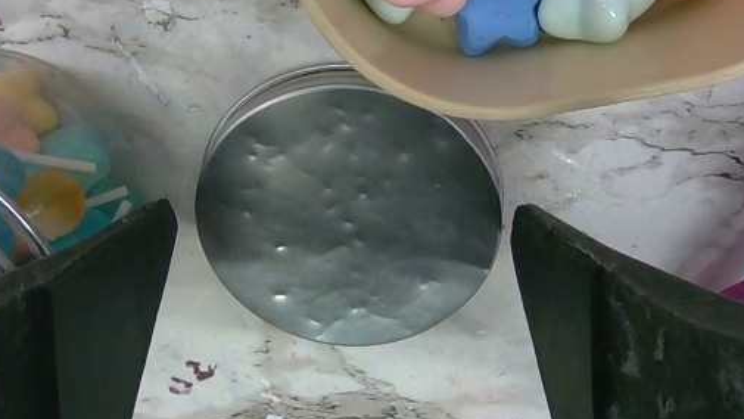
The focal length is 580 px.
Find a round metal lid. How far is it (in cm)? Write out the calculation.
Location: (349, 204)
Endpoints: (208, 150), (485, 275)
Apparent size = √((485 - 208)² + (275 - 150)²) = 304 px
Real size ≈ 8.2 cm
Depth = focal length × real size / apparent size = 580 × 8.2 / 304 = 15.6 cm
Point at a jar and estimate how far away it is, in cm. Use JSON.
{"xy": [12, 167], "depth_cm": 12.2}
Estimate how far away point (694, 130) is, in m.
0.150
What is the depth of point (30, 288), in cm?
9.1
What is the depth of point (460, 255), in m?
0.157
